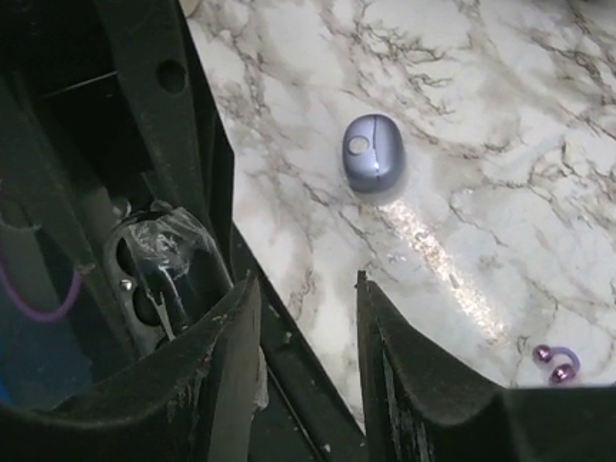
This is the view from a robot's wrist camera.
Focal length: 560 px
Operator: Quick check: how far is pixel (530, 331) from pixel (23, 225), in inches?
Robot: That's roughly 17.6 in.
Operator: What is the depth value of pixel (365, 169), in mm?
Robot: Looks like 425 mm.
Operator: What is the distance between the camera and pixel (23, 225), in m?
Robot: About 0.528 m from the camera.
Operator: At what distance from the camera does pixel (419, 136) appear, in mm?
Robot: Pixel (419, 136) sits about 452 mm away.
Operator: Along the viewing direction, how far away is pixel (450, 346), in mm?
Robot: Its depth is about 387 mm.
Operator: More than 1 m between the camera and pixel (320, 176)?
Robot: no
